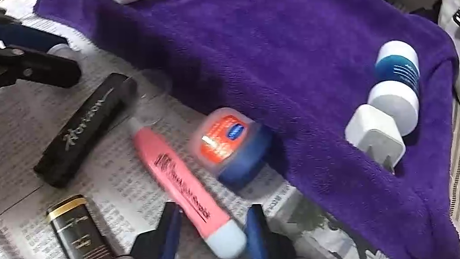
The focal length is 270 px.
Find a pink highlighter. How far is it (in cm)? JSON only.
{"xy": [221, 233], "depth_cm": 11.5}
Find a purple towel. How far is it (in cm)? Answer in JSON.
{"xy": [270, 36], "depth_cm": 20.1}
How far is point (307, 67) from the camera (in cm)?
18.5
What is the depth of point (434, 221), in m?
0.093
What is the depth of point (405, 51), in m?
0.159
